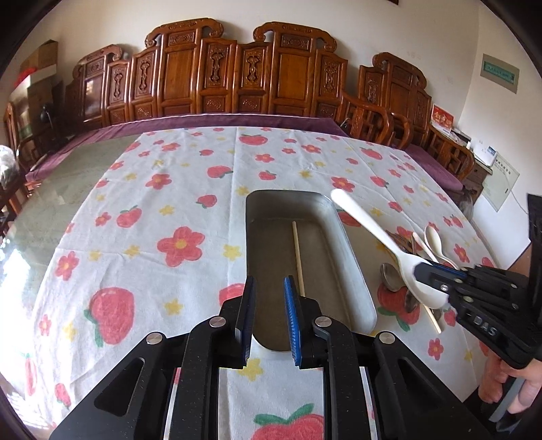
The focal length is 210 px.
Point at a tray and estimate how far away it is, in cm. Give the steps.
Location: (334, 280)
Edges: (247, 273), (357, 262)
Apparent size = √((357 - 247)² + (273 - 262)²) = 111 px
Actual size ≈ 13.2 cm
Distance from the camera = focal length · actual size / apparent size = 210 · 13.2 / 111 = 25.0 cm
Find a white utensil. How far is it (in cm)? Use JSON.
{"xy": [433, 298], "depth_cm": 14.4}
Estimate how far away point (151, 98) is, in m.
0.966
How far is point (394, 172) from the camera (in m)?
0.523
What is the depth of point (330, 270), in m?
0.268
